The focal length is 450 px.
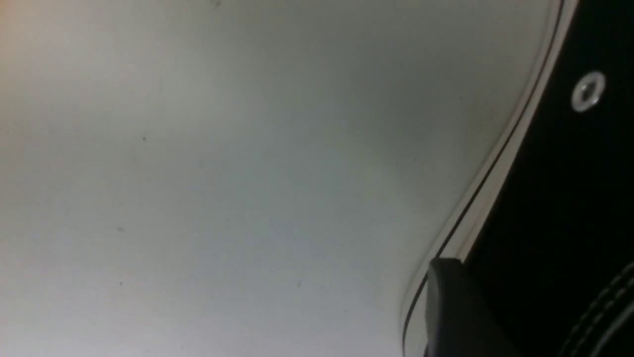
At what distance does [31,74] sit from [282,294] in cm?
9.9

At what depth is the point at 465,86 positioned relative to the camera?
0.446ft

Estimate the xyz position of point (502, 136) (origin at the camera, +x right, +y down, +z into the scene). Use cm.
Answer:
(5.8, -1.4, 14.2)

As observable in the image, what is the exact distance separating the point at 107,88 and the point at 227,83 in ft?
0.11

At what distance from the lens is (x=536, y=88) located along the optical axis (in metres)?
0.14

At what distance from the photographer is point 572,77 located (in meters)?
0.13

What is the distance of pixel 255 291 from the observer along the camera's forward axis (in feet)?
0.49

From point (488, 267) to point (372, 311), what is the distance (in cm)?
4.0

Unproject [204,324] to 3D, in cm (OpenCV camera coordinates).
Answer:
(-3.7, 4.7, 15.0)

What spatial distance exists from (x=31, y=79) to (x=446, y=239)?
0.437 ft

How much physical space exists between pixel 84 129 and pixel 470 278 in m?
0.11

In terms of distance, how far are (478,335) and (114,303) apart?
0.12 meters

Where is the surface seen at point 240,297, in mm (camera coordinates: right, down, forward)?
(-25, 38, 149)

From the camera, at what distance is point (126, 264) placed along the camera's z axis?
143 millimetres

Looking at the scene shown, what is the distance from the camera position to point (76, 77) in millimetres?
127

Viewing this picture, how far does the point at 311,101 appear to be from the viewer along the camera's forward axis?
0.437 feet

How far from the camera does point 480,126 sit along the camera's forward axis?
5.51 inches

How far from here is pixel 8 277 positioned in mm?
142
